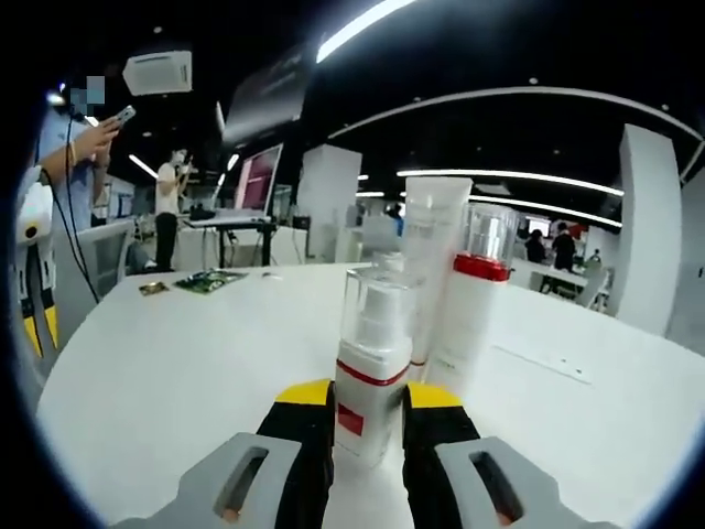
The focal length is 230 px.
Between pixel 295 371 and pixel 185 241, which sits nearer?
pixel 295 371

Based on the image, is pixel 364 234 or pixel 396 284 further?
pixel 364 234

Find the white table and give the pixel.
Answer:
(175, 375)

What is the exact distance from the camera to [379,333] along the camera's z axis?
0.086m

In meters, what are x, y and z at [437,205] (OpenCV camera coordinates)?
(0.053, -0.054, 0.165)

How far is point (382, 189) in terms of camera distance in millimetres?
4980

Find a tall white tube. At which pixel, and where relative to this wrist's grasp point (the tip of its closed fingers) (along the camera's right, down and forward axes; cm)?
[431,265], offset (3.6, -6.4, 4.2)

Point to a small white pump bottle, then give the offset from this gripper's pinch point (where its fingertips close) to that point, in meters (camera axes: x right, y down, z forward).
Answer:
(369,369), offset (-0.010, -0.019, -0.041)

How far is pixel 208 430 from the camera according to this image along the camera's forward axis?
10.9 centimetres

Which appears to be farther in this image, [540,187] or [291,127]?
[540,187]

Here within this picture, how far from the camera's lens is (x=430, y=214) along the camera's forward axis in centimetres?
16.9

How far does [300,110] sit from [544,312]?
843mm

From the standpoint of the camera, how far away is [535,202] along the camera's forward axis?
3.988m

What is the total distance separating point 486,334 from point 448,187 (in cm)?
10.9

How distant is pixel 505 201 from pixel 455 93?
10.885 ft

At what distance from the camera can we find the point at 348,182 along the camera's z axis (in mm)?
4666

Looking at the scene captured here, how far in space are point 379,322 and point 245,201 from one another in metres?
0.881

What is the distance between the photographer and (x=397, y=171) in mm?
4888

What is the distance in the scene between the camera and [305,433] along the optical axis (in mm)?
62

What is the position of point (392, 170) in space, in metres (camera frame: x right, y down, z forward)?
(0.574, -2.418, 4.892)
